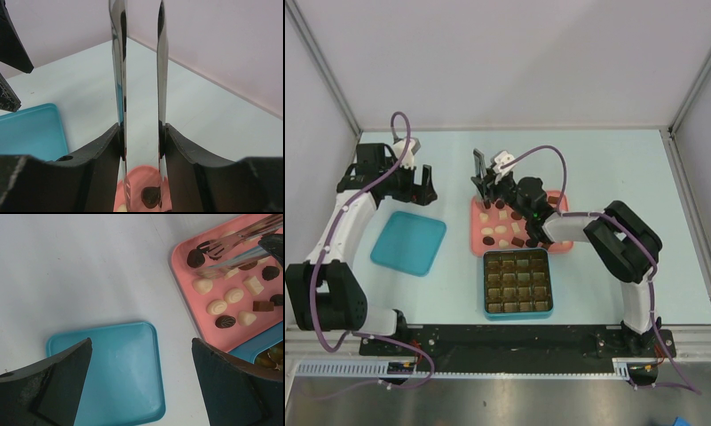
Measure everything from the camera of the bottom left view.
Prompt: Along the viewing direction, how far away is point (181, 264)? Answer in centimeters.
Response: Depth: 31.2 cm.

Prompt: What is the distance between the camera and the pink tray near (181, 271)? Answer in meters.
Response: 0.313 m, roughly.

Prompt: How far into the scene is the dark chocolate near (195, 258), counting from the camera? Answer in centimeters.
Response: The camera is 30.7 cm from the dark chocolate near (195, 258).

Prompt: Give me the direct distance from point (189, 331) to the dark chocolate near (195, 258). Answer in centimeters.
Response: Just about 13.3 cm.

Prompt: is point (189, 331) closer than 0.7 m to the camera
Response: yes

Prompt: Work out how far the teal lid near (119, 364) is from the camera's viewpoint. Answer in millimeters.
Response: I'd estimate 307 mm.

